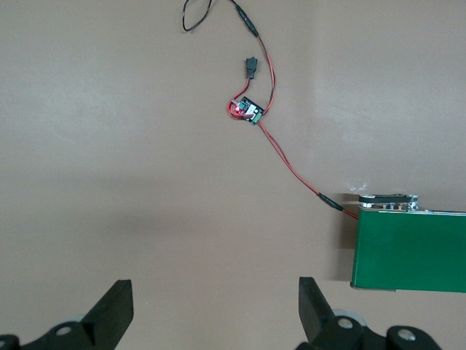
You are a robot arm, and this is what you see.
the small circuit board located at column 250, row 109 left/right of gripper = Right.
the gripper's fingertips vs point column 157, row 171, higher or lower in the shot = Lower.
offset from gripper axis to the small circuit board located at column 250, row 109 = Right: 1.5 inches; up: 6.3 inches.
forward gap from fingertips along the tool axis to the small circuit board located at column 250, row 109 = 15.6 inches.
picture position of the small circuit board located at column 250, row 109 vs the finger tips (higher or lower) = Higher.
